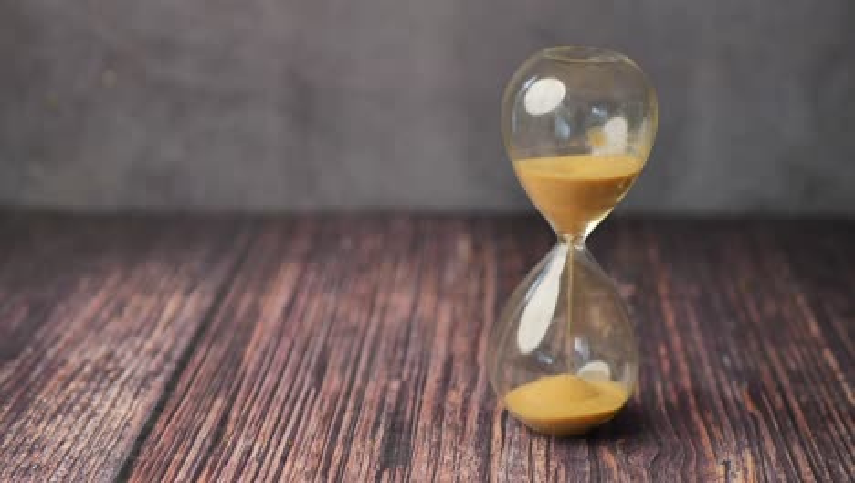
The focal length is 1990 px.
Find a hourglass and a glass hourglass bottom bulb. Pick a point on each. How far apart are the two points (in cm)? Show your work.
Hourglass: pixel (572, 193), depth ≈ 68.5 cm
Glass hourglass bottom bulb: pixel (563, 346), depth ≈ 72.3 cm
Offset across the image ≈ 5.5 cm
Depth offset = 72.3 − 68.5 = 3.8 cm
Distance = √(offset across the image² + depth offset²) = √(5.5² + 3.8²) = 6.7 cm
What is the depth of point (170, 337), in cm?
84.4
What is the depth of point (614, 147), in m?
0.690
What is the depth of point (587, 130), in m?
0.687
